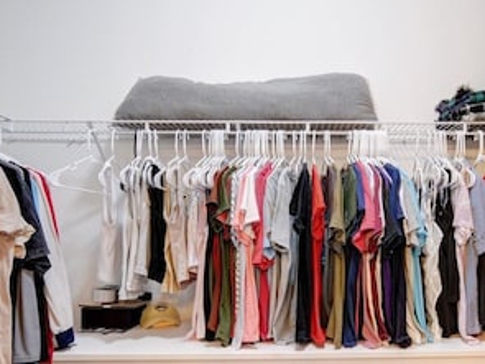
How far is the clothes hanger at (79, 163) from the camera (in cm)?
196.3
